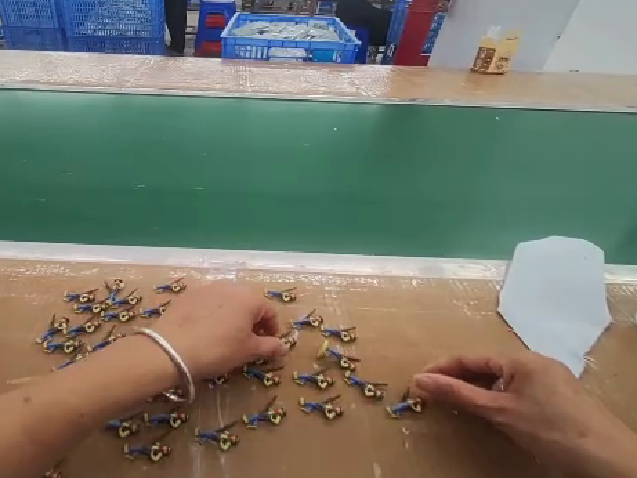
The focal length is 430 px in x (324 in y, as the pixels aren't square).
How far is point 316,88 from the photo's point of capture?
105.3cm

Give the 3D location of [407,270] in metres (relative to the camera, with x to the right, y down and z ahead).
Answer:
(0.089, 0.038, 0.516)

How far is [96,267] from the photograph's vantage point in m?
0.44

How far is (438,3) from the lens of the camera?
72.53 inches

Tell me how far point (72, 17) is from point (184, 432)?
3457 mm

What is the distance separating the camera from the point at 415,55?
2.03m

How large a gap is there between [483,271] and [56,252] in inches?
18.02

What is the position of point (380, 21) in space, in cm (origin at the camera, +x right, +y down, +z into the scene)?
(65.2, -266.6, 374.2)

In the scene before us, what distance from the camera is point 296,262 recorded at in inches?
19.41

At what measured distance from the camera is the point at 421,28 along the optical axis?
193.2 cm

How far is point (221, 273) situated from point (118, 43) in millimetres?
3256

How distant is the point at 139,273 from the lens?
43.9 cm

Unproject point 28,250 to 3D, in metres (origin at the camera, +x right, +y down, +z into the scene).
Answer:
(-0.308, 0.023, 0.439)

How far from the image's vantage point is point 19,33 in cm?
288.0

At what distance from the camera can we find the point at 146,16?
2544mm
